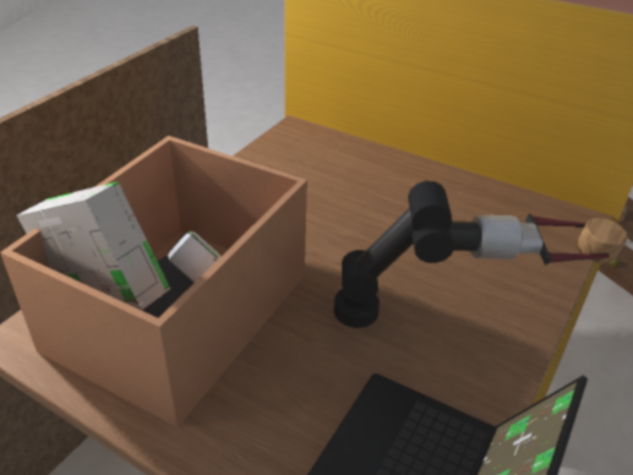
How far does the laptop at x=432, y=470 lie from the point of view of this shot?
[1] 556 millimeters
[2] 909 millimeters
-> [2]
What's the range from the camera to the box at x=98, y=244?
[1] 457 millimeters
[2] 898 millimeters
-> [2]
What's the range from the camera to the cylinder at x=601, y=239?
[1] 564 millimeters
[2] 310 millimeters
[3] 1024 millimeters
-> [3]
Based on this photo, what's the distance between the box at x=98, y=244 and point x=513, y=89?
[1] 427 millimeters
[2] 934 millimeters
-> [2]
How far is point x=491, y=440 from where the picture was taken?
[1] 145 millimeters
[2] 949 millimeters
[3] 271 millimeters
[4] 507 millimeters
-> [2]
